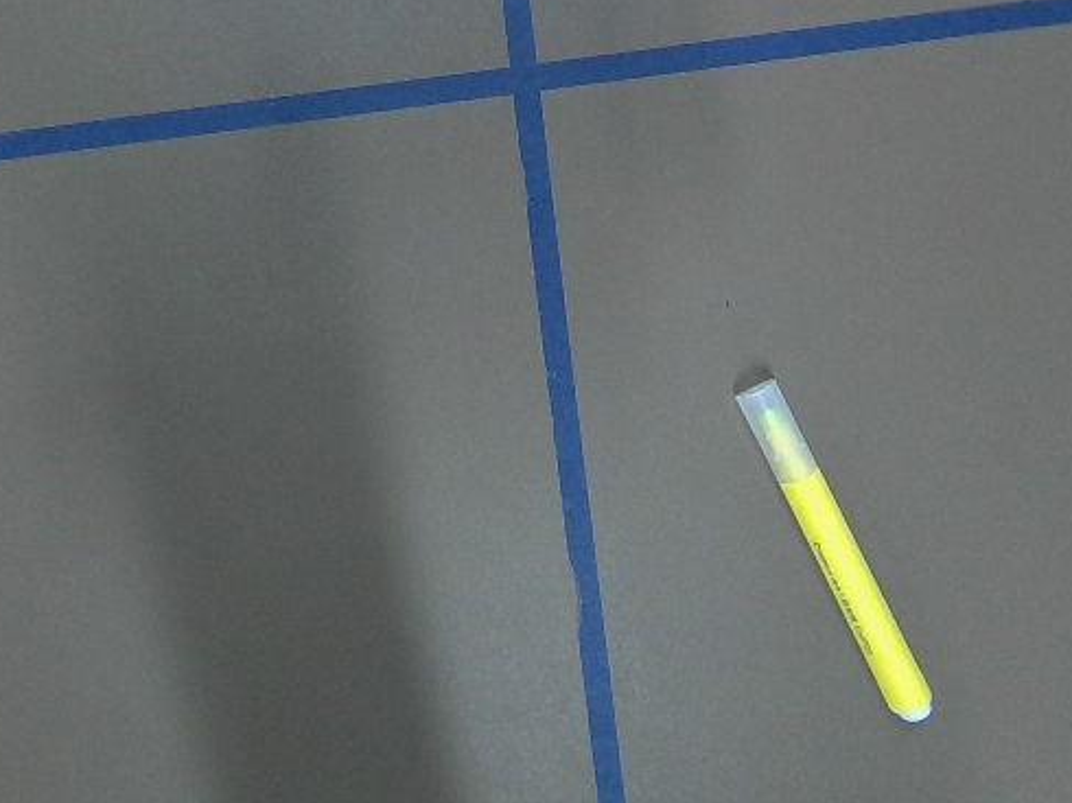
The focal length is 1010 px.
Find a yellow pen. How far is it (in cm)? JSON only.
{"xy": [839, 554], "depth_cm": 36.7}
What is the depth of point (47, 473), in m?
0.38
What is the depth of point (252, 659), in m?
0.38
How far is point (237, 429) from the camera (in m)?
0.38
